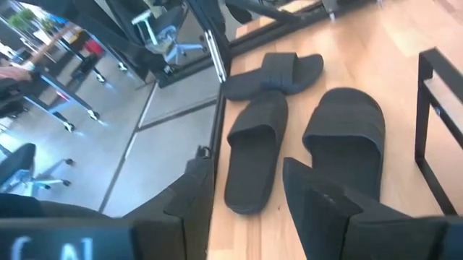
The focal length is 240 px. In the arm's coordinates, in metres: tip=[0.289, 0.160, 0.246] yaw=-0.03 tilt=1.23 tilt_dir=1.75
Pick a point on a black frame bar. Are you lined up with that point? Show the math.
Black frame bar: at (432, 62)
Spot straight below the gripper: below the picture
Offset right in the picture ≈ 0.132 m
Offset up in the picture ≈ 0.108 m
Picture right, in the arm's axes = (cos(yaw), sin(yaw)) = (cos(-0.03), sin(-0.03)) = (1.000, -0.030)
Picture up, in the arm's axes = (-sin(yaw), cos(yaw)) = (0.030, 1.000)
Move = offset right × picture right + offset up × picture up = 0.132 × (1.000, -0.030) + 0.108 × (0.030, 1.000) = (0.135, 0.104) m
New position = tip + move = (0.289, 0.160) + (0.135, 0.104) = (0.424, 0.264) m
Distance to move = √(0.135² + 0.104²) = 0.170 m
Lined up (within 0.02 m)? 0.170 ≥ 0.02, so no
